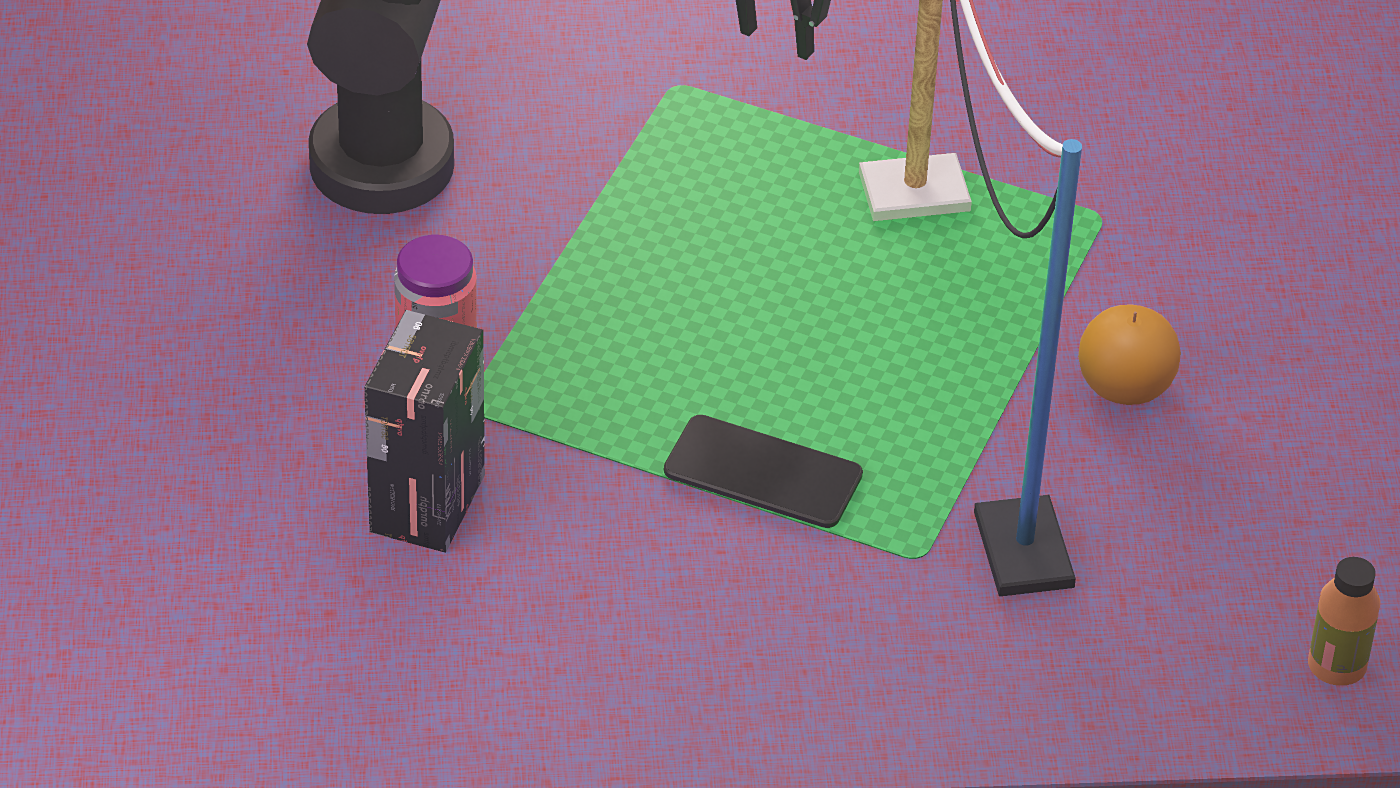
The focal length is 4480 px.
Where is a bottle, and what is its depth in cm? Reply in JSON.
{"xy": [1345, 624], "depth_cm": 343.1}
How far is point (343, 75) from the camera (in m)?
3.718
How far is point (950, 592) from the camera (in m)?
3.537
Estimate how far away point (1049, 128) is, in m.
3.916
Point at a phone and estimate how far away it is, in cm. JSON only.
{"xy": [763, 471], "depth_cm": 360.9}
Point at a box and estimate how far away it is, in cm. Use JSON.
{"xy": [425, 430], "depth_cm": 345.6}
